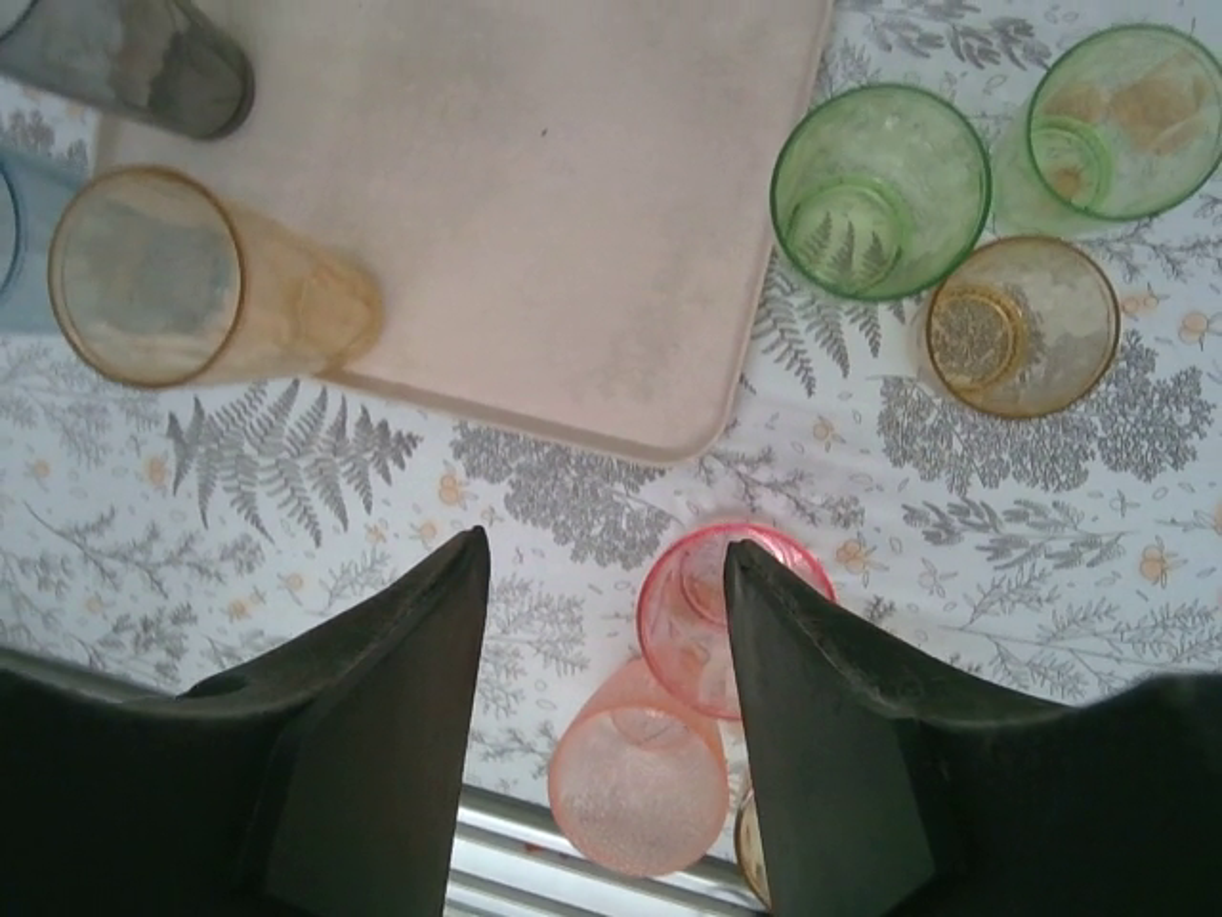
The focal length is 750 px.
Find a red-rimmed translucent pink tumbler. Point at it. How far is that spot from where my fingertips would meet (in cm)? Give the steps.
Where the fingertips would meet: pixel (606, 552), depth ≈ 14.9 cm
Red-rimmed translucent pink tumbler: pixel (638, 788), depth ≈ 31.3 cm
Ahead = object depth - fingertip depth = 31.3 - 14.9 = 16.4 cm
Right of the fingertips ≈ 1.2 cm
Down from the fingertips ≈ 12.0 cm
Straight-line distance = √(ahead² + right² + down²) = √(16.4² + 1.2² + 12.0²) = 20.4 cm
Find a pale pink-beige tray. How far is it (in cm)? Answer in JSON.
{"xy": [545, 170], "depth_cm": 39.4}
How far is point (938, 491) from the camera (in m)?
0.38
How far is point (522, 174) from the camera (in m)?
0.40
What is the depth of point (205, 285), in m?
0.29
